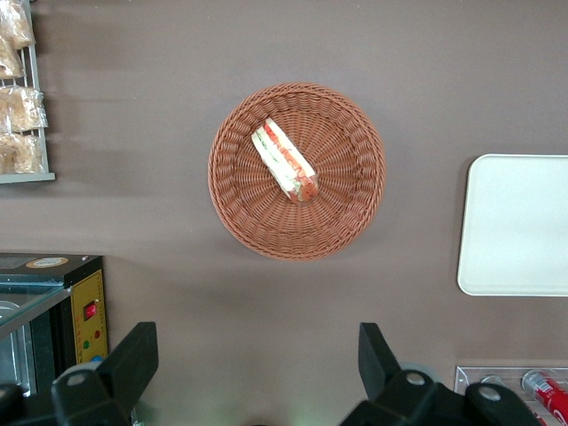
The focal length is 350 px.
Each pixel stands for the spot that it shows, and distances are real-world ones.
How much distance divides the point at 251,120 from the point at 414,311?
471 mm

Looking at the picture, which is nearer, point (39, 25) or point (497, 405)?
point (497, 405)

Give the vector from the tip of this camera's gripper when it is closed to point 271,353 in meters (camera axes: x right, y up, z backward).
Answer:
(-0.018, -0.219, -0.521)

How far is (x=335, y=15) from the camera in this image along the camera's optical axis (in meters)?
0.579

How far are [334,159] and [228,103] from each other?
210 millimetres

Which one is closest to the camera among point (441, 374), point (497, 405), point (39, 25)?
point (497, 405)

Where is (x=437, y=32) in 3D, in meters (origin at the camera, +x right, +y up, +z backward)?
(0.257, 0.316, -0.582)

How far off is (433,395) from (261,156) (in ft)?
1.664

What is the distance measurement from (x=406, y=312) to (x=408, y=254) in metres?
0.118

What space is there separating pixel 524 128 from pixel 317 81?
37.8 centimetres

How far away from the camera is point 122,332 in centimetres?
67.7

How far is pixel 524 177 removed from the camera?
620 millimetres

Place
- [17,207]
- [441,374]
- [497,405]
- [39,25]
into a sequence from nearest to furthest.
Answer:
[497,405] → [39,25] → [17,207] → [441,374]

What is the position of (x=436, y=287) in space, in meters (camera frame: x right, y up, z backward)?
(0.288, -0.135, -0.660)

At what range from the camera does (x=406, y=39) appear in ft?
1.918

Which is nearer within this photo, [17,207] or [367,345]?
[367,345]

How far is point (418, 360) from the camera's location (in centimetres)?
68.6

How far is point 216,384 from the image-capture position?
697mm

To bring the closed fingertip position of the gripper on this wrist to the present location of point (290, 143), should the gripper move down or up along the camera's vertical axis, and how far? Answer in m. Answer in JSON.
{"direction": "up", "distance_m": 0.172}

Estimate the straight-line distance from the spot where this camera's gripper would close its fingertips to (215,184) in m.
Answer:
0.436

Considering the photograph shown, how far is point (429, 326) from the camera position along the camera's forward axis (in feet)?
2.208

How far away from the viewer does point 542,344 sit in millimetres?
677

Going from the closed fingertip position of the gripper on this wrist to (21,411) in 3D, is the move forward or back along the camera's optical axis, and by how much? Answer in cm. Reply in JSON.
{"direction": "back", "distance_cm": 6.6}

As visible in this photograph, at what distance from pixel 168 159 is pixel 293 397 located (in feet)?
1.741

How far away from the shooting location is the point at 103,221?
2.102 feet

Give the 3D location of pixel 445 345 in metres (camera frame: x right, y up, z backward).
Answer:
(0.315, -0.254, -0.680)

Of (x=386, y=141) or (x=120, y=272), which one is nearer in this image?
(x=386, y=141)
